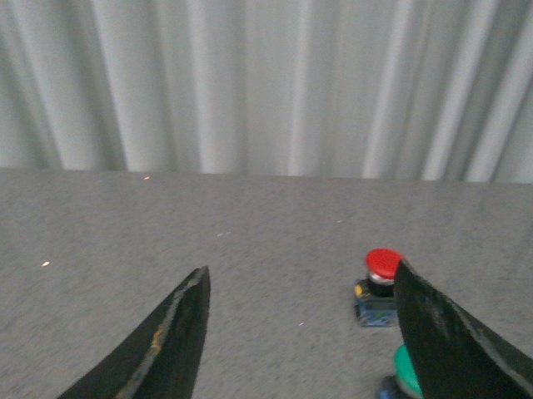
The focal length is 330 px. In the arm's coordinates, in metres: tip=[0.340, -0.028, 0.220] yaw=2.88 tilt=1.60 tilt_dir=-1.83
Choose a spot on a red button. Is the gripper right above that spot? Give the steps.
Red button: pixel (379, 287)
Where the gripper would land: below the image
Gap right in the image ~ 0.097 m
Gap up in the image ~ 0.146 m
Image right, in the arm's axes = (cos(yaw), sin(yaw)) = (cos(2.88), sin(2.88)) = (-0.966, 0.259)
Image up, in the arm's axes = (-sin(yaw), cos(yaw)) = (-0.259, -0.966)
Move = gap right * image right + gap up * image up = 0.097 * (-0.966, 0.259) + 0.146 * (-0.259, -0.966) = (-0.132, -0.116) m
New position = tip + move = (0.340, -0.028) + (-0.132, -0.116) = (0.208, -0.144) m
Length of the move = sqrt((-0.132)**2 + (-0.116)**2) = 0.176 m
Lined up (within 0.02 m)? 0.176 >= 0.02, so no
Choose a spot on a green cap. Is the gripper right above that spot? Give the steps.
Green cap: pixel (405, 369)
Where the gripper would land: below the image
Gap right in the image ~ 0.082 m
Gap up in the image ~ 0.053 m
Image right, in the arm's axes = (cos(yaw), sin(yaw)) = (cos(2.88), sin(2.88)) = (-0.966, 0.259)
Image up, in the arm's axes = (-sin(yaw), cos(yaw)) = (-0.259, -0.966)
Move = gap right * image right + gap up * image up = 0.082 * (-0.966, 0.259) + 0.053 * (-0.259, -0.966) = (-0.093, -0.030) m
New position = tip + move = (0.340, -0.028) + (-0.093, -0.030) = (0.247, -0.058) m
Length of the move = sqrt((-0.093)**2 + (-0.030)**2) = 0.098 m
Lined up (within 0.02 m)? 0.098 >= 0.02, so no
